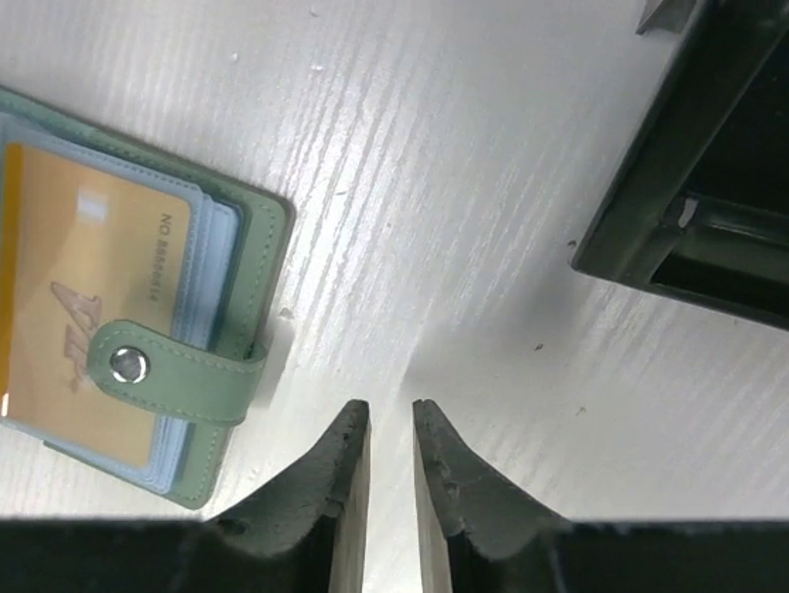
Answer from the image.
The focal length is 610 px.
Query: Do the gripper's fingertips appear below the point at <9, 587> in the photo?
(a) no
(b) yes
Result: a
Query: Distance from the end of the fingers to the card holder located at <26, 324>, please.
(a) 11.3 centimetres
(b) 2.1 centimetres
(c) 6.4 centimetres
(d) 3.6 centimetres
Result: a
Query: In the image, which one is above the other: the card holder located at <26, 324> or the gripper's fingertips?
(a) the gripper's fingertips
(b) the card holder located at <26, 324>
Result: b
